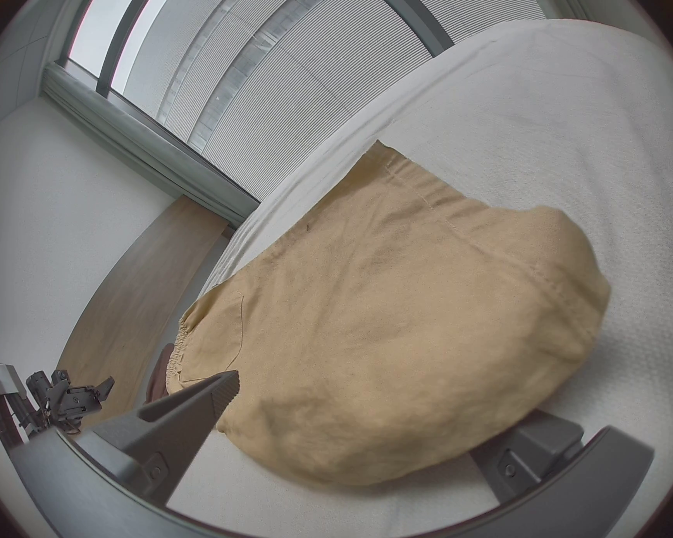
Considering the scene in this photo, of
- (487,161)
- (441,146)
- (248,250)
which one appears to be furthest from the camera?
(248,250)

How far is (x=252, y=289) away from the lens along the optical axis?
26.5cm

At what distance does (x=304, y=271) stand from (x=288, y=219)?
221mm

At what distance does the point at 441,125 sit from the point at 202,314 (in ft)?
1.502

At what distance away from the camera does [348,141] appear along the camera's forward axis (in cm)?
43.0

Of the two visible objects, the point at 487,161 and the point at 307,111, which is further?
the point at 307,111

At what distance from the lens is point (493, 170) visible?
102 millimetres

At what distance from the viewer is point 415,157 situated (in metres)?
0.180

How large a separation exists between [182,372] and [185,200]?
4.304 feet

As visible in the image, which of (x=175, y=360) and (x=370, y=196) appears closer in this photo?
(x=370, y=196)

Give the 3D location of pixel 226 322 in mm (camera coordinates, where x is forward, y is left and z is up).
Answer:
(253, 154, -75)

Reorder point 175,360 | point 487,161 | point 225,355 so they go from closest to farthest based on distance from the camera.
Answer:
point 487,161 < point 225,355 < point 175,360

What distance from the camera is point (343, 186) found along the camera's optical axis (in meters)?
0.224

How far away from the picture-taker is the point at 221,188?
1103 mm

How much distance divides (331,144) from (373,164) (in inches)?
20.49

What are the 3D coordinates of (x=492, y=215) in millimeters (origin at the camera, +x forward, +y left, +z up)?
(87, -81, 28)

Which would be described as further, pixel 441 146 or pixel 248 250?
pixel 248 250

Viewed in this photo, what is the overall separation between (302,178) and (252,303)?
0.414 m

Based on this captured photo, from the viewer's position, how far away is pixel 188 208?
3.603 ft

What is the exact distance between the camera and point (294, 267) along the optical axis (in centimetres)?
22.2

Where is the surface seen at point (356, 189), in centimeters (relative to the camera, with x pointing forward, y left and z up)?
(21.2, -2.2, 8.6)

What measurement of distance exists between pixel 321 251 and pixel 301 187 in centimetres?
34.3

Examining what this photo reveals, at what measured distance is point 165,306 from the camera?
2.598 ft
